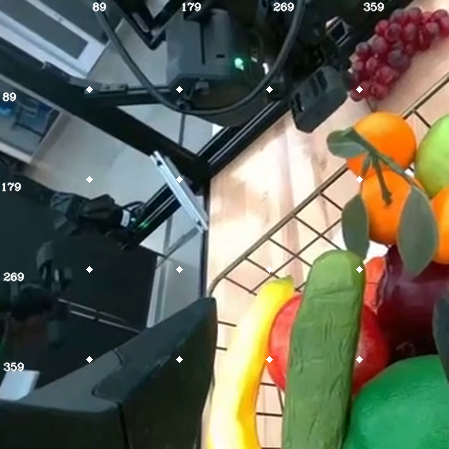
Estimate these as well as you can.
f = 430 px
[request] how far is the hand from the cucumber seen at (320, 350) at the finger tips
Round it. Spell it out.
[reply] eleven centimetres
